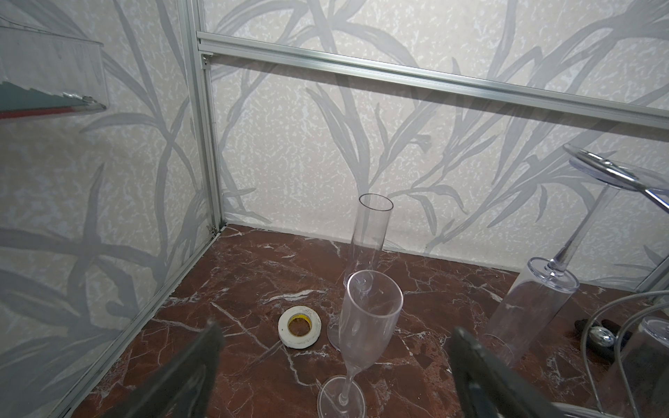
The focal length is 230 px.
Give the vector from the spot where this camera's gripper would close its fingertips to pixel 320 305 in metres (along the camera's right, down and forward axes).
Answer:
(-0.025, 0.126, 0.361)

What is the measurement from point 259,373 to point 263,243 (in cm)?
28.6

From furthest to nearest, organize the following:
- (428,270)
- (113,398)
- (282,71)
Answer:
(428,270) > (282,71) > (113,398)

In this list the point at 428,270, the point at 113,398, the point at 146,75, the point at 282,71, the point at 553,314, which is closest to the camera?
the point at 553,314

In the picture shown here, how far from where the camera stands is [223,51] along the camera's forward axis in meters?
0.458

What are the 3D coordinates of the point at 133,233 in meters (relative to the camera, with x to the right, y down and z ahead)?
(-0.354, 0.042, 0.414)

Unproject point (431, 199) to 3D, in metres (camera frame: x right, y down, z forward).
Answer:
(0.252, -0.020, 0.603)

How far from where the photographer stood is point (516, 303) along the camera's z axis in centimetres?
27.2

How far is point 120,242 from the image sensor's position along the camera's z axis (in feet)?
1.283

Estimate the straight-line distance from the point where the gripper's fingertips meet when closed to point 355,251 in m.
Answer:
0.239

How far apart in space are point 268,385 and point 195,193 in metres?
0.431

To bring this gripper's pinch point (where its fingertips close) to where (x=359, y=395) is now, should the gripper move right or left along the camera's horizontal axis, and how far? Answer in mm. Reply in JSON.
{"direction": "right", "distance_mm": 38}

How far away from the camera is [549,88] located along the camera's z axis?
0.473 metres

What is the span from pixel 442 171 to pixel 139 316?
698 mm

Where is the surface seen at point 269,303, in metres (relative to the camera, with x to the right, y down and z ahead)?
(-0.120, 0.169, 0.444)

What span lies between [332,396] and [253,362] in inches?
4.97

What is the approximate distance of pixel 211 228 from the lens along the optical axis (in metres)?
0.647

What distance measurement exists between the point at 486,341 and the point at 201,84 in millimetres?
660

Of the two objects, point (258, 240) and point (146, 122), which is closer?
point (146, 122)

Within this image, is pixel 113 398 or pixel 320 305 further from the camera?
pixel 320 305

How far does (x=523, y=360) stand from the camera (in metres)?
0.416

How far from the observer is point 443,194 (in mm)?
594

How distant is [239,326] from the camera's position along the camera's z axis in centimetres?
40.0

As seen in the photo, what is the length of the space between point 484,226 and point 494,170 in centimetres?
14.7

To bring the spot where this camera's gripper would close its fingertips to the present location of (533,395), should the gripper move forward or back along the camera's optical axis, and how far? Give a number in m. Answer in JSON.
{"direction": "back", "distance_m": 0.033}

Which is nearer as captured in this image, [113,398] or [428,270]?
[113,398]

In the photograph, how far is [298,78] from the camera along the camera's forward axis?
499 mm
